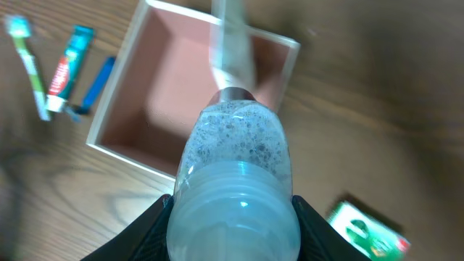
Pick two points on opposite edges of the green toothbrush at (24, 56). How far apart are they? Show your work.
Actual size ~ 18.6 cm
Edges: (14, 15), (41, 118)
Size in the image = sqrt((41 - 14)**2 + (118 - 15)**2) = 106 px
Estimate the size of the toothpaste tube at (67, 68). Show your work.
Actual size ~ 14.6 cm
Edges: (52, 110), (84, 26)
Size in the image = sqrt((84 - 52)**2 + (110 - 26)**2) = 90 px
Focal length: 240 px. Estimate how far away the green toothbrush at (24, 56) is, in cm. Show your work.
Distance from the camera = focal length * actual size / size in the image = 240 * 18.6 / 106 = 42.1 cm
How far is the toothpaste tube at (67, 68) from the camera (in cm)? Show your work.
Distance from the camera = focal length * actual size / size in the image = 240 * 14.6 / 90 = 38.9 cm
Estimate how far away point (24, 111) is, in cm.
38.9
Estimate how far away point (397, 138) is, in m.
0.32
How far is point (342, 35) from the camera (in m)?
0.34
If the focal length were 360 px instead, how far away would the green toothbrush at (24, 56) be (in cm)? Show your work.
Distance from the camera = focal length * actual size / size in the image = 360 * 18.6 / 106 = 63.2 cm
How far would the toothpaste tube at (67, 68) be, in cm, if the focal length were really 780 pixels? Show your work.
Distance from the camera = focal length * actual size / size in the image = 780 * 14.6 / 90 = 126.5 cm
